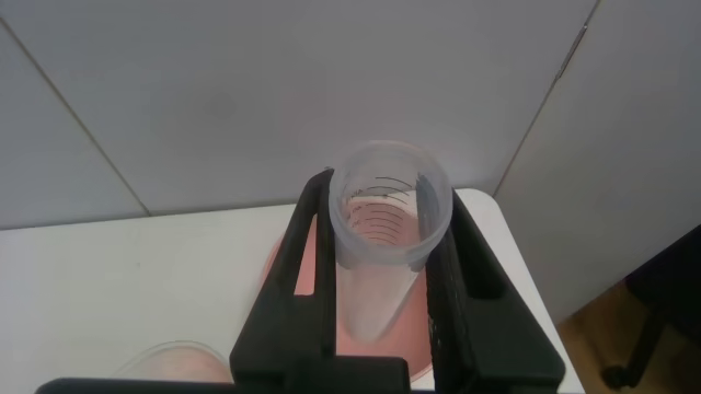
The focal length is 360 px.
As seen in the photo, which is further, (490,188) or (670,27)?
(490,188)

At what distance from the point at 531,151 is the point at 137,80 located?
0.371 m

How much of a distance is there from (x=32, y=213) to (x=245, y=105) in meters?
0.269

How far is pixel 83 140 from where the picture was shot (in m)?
0.302

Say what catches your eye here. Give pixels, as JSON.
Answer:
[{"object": "emptied clear tube", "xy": [389, 213]}]

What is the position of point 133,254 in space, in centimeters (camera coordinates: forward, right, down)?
(35.7, -21.7, 5.4)

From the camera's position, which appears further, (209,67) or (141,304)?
(141,304)

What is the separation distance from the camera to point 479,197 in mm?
406

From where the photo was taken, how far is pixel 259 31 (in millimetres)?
244

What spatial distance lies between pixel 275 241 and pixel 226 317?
3.44 inches

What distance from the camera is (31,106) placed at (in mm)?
271

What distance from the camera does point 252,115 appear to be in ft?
0.981

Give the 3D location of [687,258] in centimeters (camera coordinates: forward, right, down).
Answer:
(62.3, 60.0, 10.3)

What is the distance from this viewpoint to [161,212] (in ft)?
1.282

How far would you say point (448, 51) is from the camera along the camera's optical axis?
273 mm

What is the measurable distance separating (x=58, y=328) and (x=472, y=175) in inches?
16.89

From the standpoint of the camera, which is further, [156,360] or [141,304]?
[141,304]

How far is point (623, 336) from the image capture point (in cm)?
101.8
